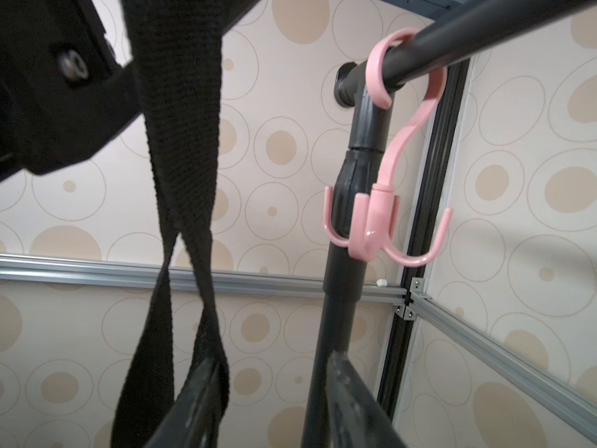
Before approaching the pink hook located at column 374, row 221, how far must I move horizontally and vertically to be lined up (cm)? right: 5.4 and up: 1.4
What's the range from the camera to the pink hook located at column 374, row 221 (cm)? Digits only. 15.4
